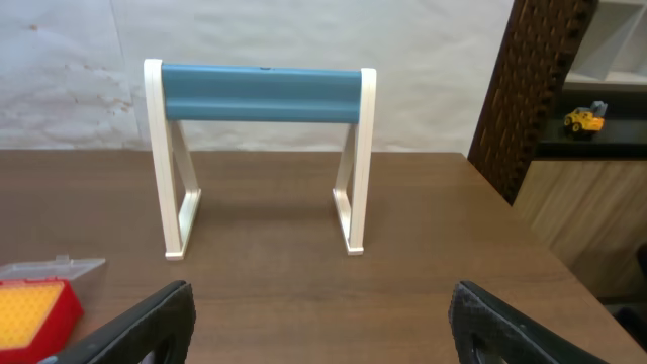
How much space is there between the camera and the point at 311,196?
0.667 meters

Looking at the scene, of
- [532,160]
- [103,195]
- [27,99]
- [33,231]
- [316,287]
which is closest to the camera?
[316,287]

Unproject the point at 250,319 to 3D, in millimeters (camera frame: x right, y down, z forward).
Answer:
(-95, 179, 440)

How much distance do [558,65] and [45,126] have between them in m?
1.197

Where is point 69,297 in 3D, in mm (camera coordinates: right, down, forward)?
(-307, 138, 399)

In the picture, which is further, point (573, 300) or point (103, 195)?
point (103, 195)

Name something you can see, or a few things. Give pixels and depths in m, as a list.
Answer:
- yellow toy [584, 118]: 1.039 m
- stand [261, 93]: 0.443 m
- tip box [35, 303]: 0.371 m
- dark pegboard [526, 81]: 0.827 m

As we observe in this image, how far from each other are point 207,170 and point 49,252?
11.97 inches

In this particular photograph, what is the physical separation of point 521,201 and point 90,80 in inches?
47.56

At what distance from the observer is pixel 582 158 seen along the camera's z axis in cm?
100.6

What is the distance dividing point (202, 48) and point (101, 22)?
0.182m

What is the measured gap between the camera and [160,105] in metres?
0.423

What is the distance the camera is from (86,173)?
26.33 inches

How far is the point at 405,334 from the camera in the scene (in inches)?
17.28

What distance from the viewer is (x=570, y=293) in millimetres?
512

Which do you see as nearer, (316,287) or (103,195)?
(316,287)

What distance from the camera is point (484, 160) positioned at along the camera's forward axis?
3.063ft

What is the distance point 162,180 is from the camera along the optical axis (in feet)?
1.505
